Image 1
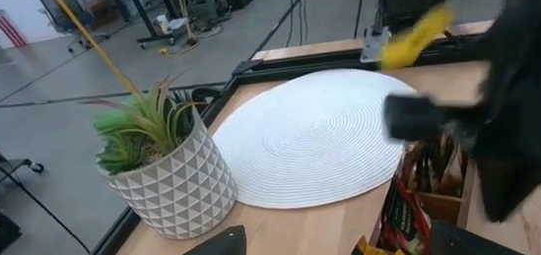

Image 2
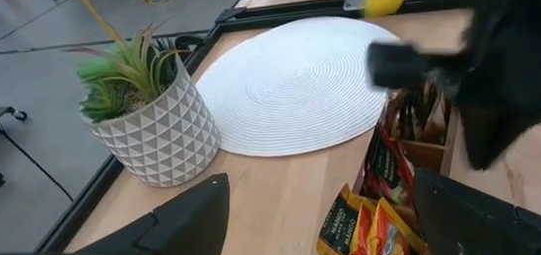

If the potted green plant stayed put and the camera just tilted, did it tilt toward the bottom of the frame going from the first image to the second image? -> Yes.
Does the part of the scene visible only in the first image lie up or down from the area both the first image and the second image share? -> Up.
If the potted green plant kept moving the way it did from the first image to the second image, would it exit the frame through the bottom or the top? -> The top.
